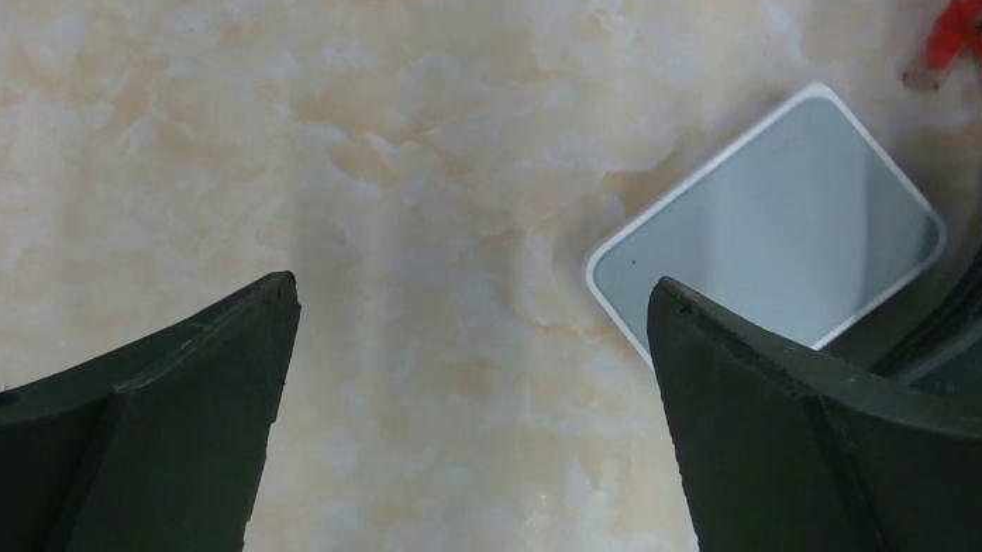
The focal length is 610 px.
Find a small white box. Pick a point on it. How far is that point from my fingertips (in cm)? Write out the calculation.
Where the fingertips would meet: at (466, 293), depth ≈ 14.9 cm
Small white box: at (798, 228), depth ≈ 20.9 cm
Forward = object depth − fingertip depth = 20.9 − 14.9 = 6.0 cm
Right of the fingertips ≈ 11.4 cm
Down from the fingertips ≈ -1.4 cm
Total distance = √(forward² + right² + down²) = √(6.0² + 11.4² + (-1.4)²) = 13.0 cm
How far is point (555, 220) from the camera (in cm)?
22.8
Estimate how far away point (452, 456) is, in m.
0.23
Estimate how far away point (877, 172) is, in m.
0.21
